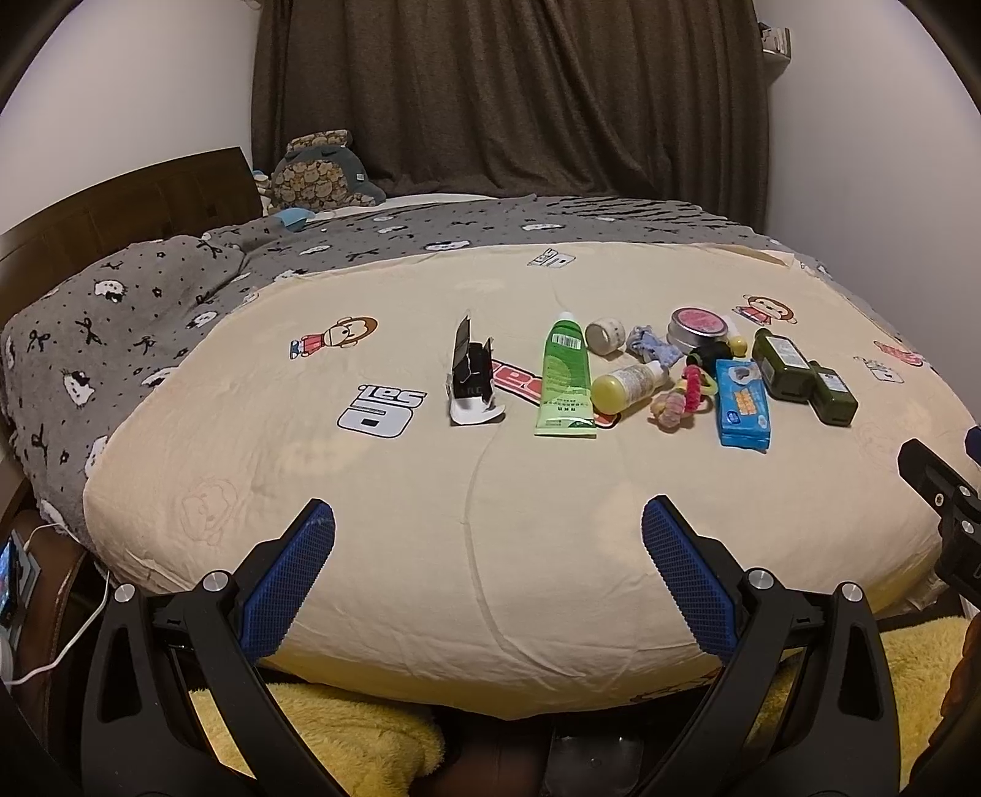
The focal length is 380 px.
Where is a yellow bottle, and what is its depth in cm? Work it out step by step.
Location: (621, 388)
Edge pixels: (621, 368), (637, 403)
Span in the image = sqrt((637 - 621)**2 + (403 - 368)**2) = 38 px
True span ~ 2.9 cm
Distance = focal length * true span / span in the image = 380 * 2.9 / 38 = 29.0 cm
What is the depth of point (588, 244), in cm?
64.3
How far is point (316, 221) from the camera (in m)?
1.287
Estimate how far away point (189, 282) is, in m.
0.664
